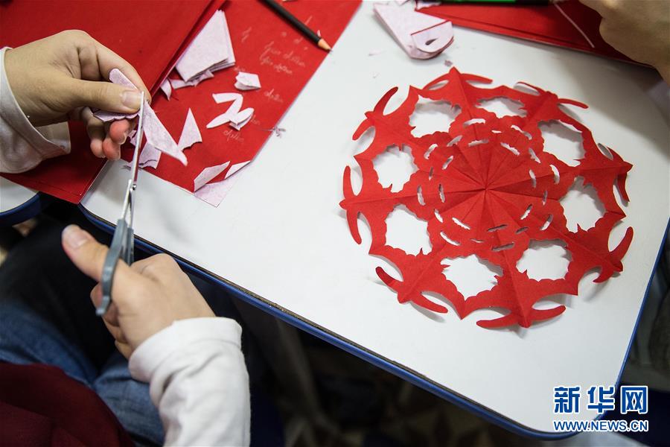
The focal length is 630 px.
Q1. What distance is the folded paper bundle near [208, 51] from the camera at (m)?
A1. approximately 0.565 m

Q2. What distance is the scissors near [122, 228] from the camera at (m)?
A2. approximately 0.429 m

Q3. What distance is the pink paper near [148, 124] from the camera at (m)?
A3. approximately 0.495 m

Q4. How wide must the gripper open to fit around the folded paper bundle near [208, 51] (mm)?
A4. approximately 42 mm

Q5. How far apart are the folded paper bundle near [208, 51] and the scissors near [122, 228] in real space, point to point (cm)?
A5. approximately 21.0 cm

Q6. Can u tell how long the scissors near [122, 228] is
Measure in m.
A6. approximately 0.153 m

